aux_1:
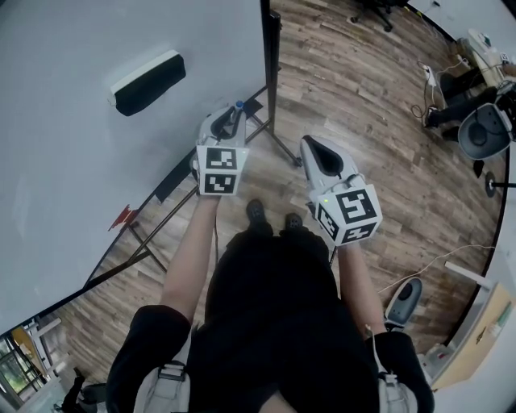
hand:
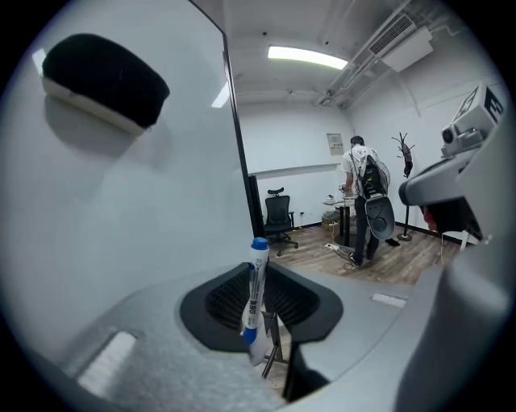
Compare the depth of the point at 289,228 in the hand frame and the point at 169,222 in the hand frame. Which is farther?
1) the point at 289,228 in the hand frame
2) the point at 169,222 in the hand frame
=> 1
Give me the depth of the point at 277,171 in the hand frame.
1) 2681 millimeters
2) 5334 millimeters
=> 1
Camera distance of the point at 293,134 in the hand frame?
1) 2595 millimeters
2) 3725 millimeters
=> 1
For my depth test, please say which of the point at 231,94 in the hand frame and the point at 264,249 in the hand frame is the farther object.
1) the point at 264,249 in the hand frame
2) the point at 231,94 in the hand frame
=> 2
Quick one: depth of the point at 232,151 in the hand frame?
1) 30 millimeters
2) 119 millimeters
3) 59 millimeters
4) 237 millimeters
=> 4
